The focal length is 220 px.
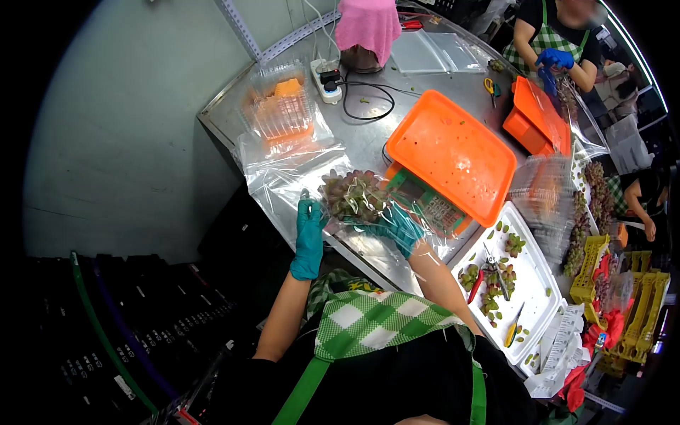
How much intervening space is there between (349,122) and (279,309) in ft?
1.613

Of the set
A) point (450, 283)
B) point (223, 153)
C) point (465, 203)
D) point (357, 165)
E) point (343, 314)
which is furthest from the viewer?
point (223, 153)

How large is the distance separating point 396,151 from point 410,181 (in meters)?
0.083

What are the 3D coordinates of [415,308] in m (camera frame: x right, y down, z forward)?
(0.072, 0.106, 0.234)

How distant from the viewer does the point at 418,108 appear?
440mm

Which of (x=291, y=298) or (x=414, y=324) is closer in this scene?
(x=414, y=324)

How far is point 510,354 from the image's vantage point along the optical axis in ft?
1.533

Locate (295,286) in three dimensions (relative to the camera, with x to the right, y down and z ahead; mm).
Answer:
(-102, 118, 356)

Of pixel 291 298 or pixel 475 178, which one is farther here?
pixel 475 178

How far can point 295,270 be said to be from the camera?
358mm

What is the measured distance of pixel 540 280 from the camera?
1.714 feet

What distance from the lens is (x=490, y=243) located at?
515mm

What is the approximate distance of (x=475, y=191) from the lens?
435 millimetres

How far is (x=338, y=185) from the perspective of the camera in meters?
0.413

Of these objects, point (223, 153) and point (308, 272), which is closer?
point (308, 272)

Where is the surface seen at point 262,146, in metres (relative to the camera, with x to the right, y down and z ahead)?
(-0.259, -0.201, 0.548)

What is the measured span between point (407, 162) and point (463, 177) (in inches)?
5.34

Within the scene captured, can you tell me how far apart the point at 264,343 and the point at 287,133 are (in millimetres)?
483

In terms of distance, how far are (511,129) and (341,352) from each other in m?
0.769

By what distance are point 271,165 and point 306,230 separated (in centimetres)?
24.2

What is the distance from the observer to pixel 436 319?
217mm

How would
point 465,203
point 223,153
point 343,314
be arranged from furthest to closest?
point 223,153 > point 465,203 > point 343,314

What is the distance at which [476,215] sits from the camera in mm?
425
